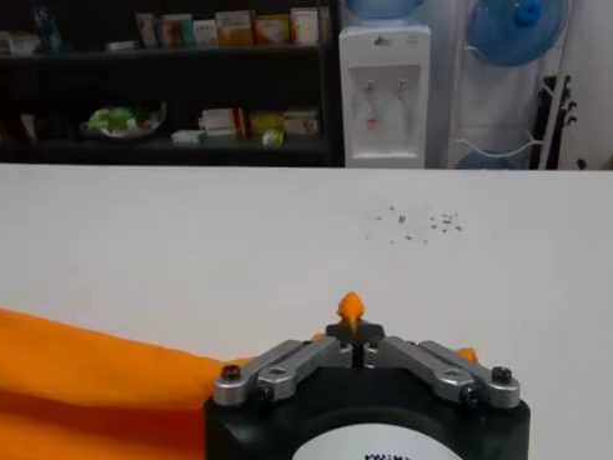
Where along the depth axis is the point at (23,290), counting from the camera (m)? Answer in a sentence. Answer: Looking through the camera, the point at (23,290) is about 0.474 m away.
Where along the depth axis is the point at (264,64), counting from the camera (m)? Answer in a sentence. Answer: Looking through the camera, the point at (264,64) is about 1.765 m away.
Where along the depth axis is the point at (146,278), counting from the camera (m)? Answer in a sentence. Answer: Looking through the camera, the point at (146,278) is about 0.468 m away.
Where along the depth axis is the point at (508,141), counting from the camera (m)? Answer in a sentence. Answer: Looking through the camera, the point at (508,141) is about 1.722 m away.
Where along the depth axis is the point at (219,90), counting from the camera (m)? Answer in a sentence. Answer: Looking through the camera, the point at (219,90) is about 1.873 m away.
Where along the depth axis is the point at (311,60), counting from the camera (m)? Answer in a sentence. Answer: Looking through the camera, the point at (311,60) is about 1.704 m away.
